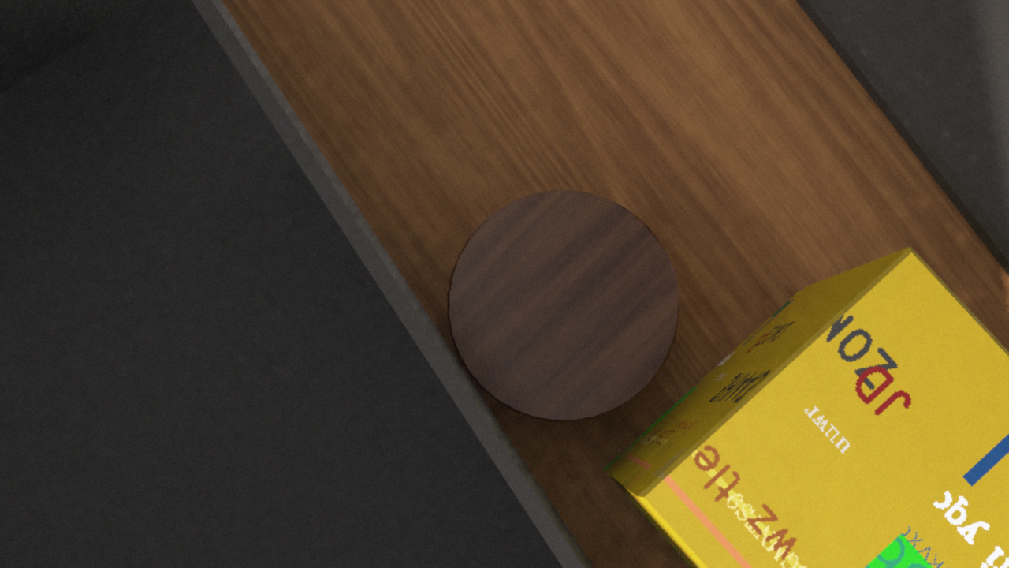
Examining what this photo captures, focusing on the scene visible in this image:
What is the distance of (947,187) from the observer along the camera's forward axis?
0.326 meters

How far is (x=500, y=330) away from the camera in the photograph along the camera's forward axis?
29.9cm

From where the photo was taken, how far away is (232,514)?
12.77 inches

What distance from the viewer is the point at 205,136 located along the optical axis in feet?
1.088

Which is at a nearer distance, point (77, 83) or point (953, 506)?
point (953, 506)

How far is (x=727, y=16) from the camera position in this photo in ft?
1.103

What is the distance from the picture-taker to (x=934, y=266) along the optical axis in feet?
1.086

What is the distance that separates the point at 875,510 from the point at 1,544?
202 millimetres

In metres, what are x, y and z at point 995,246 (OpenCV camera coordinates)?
(0.114, -0.009, 0.324)

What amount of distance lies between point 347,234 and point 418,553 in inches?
3.99

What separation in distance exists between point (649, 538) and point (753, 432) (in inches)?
3.81

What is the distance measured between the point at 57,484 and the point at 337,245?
3.37 inches

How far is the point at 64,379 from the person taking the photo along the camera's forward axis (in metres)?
0.327

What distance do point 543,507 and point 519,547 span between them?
0.258 ft

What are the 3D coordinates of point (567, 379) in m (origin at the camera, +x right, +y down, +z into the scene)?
(0.014, 0.021, 0.298)

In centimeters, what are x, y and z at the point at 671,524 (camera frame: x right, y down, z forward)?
(2.8, 4.0, 23.5)

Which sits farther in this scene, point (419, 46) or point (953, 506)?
point (419, 46)

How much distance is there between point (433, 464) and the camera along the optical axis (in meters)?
0.325

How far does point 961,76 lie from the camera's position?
1.065ft

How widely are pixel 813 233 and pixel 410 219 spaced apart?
0.316ft
